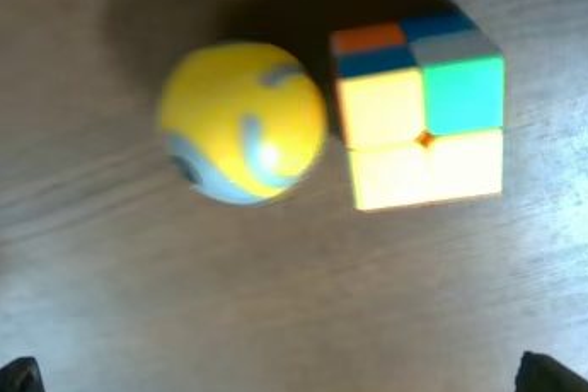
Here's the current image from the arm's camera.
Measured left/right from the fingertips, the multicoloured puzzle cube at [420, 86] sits 4.6cm right.
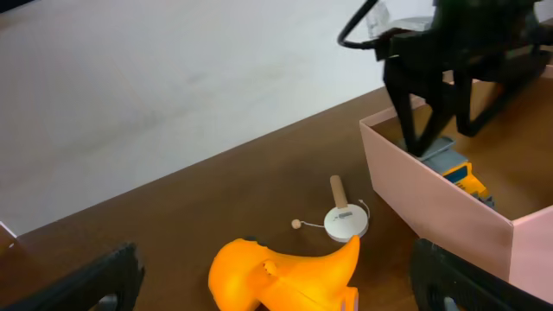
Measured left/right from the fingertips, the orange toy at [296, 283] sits 1.5cm right.
